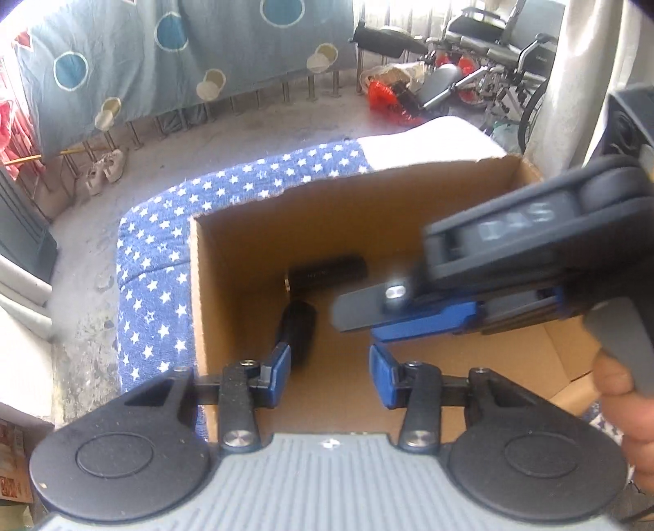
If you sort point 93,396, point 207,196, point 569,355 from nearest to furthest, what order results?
1. point 569,355
2. point 207,196
3. point 93,396

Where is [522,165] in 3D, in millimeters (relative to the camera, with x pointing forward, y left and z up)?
(244, -194, 117)

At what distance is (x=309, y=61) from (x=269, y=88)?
0.920ft

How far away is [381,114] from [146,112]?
1238 millimetres

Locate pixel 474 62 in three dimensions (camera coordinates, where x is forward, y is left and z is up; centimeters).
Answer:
(100.1, -66.2, 99.6)

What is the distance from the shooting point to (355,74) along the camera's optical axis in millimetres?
1511

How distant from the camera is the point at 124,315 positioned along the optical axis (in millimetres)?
303

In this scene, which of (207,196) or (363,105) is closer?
(207,196)

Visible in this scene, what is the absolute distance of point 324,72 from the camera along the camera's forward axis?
1377 millimetres

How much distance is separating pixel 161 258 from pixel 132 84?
4.655 ft

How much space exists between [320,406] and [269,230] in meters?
0.15

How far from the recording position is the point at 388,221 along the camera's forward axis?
274 mm

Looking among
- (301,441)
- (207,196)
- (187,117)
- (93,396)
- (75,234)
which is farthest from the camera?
(187,117)

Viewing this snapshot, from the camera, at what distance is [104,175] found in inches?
47.99

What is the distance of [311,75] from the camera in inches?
55.50

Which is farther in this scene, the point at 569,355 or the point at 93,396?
the point at 93,396

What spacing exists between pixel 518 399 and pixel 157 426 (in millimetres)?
100

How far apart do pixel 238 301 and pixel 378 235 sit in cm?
14.7

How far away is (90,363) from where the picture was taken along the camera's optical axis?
2.453 feet

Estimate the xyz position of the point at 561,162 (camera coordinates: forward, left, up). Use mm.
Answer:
(870, -908, 468)

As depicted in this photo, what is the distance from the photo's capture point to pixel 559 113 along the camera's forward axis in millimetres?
739

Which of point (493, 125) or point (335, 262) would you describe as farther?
point (493, 125)

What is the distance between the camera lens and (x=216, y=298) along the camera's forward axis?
0.21 metres
